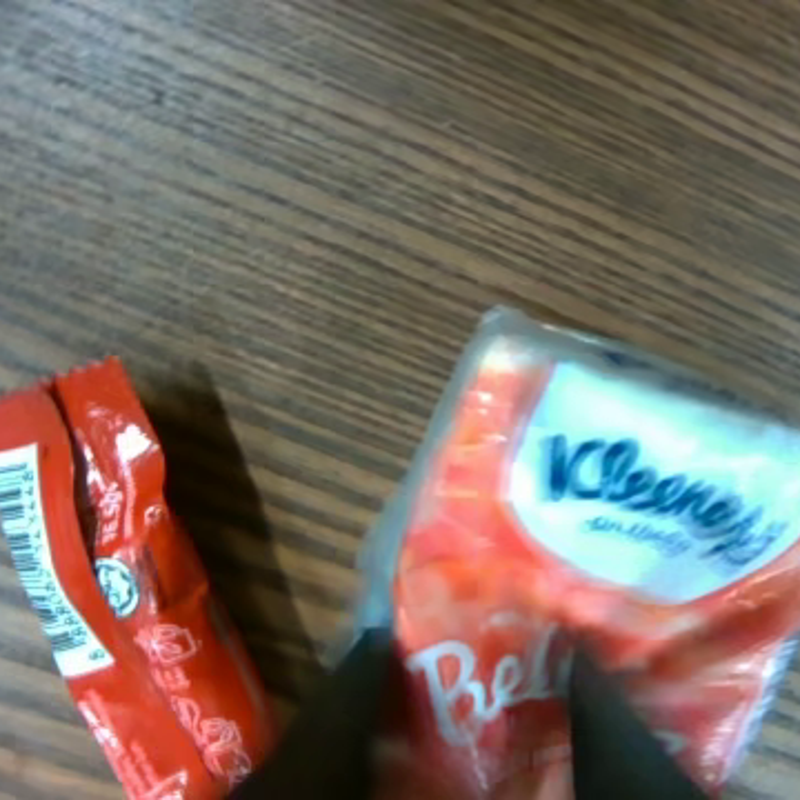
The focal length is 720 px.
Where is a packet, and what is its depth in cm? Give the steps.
Pixel: (154, 663)
Edges: (44, 624), (197, 559)
Apparent size = sqrt((197 - 44)^2 + (624 - 559)^2) = 166 px
Real size: about 2.3 cm
Depth = focal length * real size / apparent size = 720 * 2.3 / 166 = 10.0 cm
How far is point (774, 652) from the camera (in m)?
0.09
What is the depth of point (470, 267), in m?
0.10
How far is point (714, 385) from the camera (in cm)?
10.7
